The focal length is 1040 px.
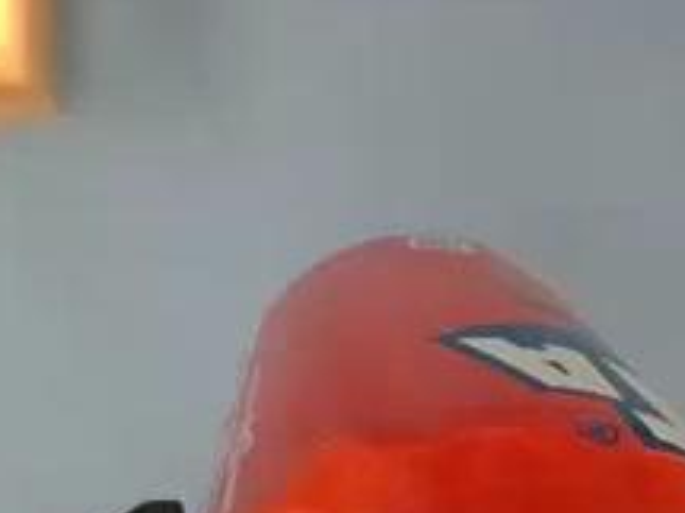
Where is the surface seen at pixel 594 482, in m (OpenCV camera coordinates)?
(0.019, 0.017, 0.077)

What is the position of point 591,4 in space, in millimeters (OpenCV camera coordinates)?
(71, -70, 298)

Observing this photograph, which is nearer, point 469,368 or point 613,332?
point 469,368

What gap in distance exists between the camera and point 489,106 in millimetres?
301

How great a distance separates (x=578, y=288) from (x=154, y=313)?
12.6 centimetres

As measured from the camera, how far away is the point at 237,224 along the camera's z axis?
11.92 inches

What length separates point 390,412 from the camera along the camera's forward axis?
0.295ft

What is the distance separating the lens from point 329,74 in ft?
0.977

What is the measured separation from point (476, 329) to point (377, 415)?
1.01 inches

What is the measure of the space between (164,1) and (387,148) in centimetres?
7.3

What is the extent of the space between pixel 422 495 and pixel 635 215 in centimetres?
24.6

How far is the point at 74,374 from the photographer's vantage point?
1.007 feet

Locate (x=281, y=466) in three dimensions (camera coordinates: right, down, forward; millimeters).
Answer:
(-5, 19, 90)

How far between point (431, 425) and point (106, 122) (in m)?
0.229

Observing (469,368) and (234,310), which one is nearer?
(469,368)

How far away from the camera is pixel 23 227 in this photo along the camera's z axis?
0.301 m

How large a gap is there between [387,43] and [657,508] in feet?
0.769

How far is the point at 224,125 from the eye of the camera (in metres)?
0.299

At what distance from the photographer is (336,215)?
0.304m

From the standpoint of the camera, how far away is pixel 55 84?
0.295 m

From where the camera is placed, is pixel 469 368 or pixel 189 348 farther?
pixel 189 348
